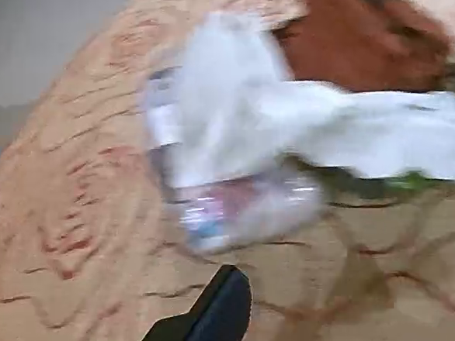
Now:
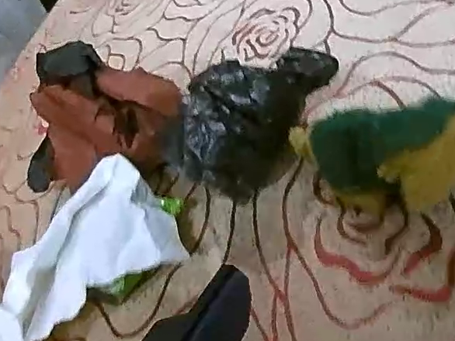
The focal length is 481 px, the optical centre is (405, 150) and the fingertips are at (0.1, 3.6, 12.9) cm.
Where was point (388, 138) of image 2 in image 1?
out of view
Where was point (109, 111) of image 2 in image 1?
[400, 33]
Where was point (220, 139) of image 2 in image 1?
out of view
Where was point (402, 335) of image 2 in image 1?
out of view
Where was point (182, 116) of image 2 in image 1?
out of view
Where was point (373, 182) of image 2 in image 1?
out of view
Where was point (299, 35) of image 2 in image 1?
out of view
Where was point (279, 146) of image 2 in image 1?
out of view
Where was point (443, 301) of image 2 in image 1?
out of view
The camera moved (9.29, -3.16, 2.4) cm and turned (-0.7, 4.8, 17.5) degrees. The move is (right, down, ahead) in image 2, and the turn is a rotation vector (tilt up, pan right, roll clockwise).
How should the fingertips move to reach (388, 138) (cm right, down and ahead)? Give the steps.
In image 1: out of view, so can't triangulate
Depth by eye: about 14.5 cm
Right of the camera = (x - centre x) * depth / focal length = (388 - 405) * 14.5 / 481 = -0.5 cm
Down from the camera = (y - centre y) * depth / focal length = (138 - 150) * 14.5 / 481 = -0.4 cm
From the fingertips = (right, down, depth) - fingertips = (-0.5, -0.4, 14.5) - (0.1, 3.6, 12.9) = (-0.6, -4.0, 1.6) cm
Between the fingers? no
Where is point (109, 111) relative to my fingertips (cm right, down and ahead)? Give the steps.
In image 1: (400, 33)
Lens distortion: too large to triangulate
Depth by eye: about 18.1 cm
Right of the camera: about -12.9 cm
Down from the camera: about -1.7 cm
From the fingertips = (right, down, depth) - fingertips = (-12.9, -1.7, 18.1) - (0.1, 3.6, 12.9) = (-13.0, -5.3, 5.2) cm
Between the fingers? no
